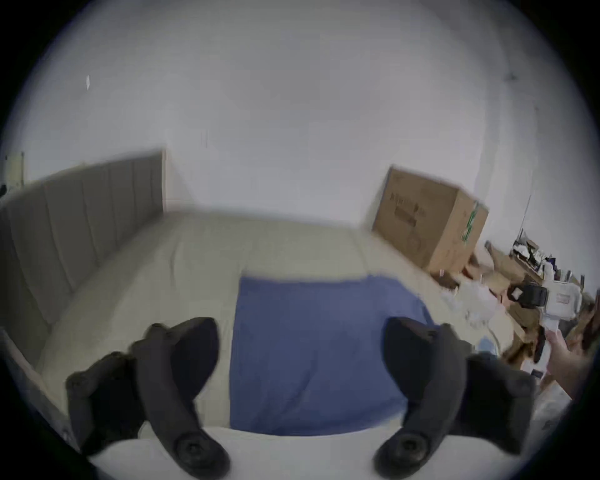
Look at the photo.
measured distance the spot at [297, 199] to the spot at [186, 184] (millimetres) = 723
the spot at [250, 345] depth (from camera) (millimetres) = 343
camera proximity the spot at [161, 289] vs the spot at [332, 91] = spot at [161, 289]
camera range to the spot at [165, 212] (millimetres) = 885
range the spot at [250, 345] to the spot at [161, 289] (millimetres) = 315
